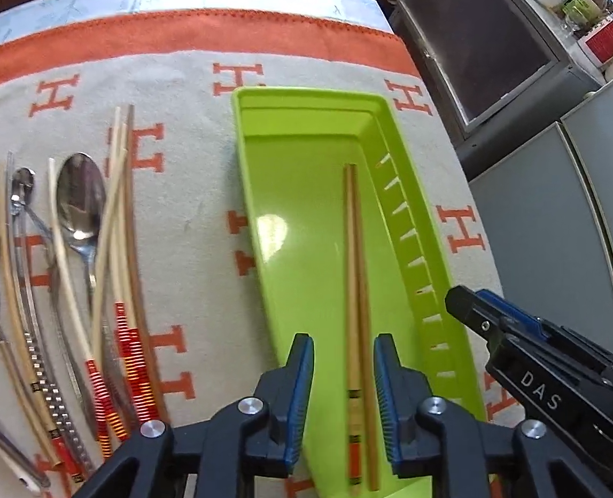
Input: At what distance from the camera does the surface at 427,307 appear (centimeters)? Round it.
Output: 21
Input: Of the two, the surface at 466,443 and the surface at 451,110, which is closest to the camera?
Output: surface at 466,443
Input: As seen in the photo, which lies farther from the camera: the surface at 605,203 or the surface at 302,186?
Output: surface at 605,203
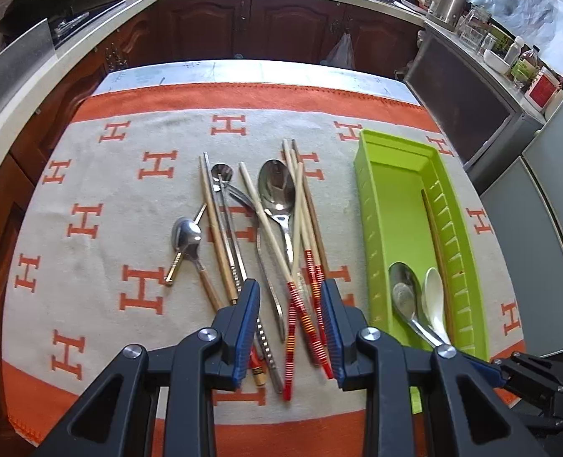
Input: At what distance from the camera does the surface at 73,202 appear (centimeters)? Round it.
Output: 24
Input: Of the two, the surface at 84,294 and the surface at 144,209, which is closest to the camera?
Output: surface at 84,294
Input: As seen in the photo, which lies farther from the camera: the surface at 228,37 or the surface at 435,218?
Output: surface at 228,37
